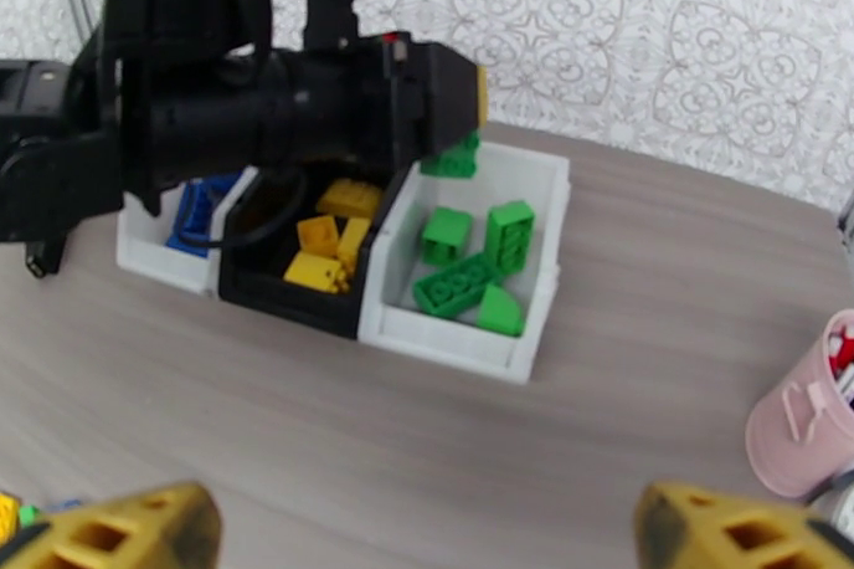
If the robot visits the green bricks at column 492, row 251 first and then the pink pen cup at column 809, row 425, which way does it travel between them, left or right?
right
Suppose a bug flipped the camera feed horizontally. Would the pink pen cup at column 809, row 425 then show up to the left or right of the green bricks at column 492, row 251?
left
